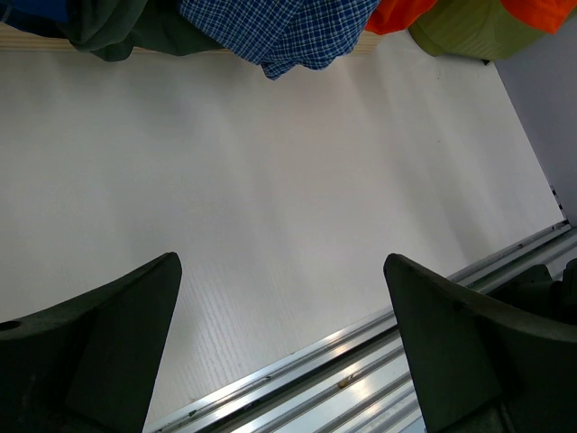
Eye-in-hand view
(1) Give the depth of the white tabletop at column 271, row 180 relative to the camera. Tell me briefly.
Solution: Close to 39.3 cm.
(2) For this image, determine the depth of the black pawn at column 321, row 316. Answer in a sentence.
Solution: This image doesn't seem to have a black pawn in it.
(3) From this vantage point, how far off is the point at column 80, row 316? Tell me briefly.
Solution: 8.1 cm from the camera.
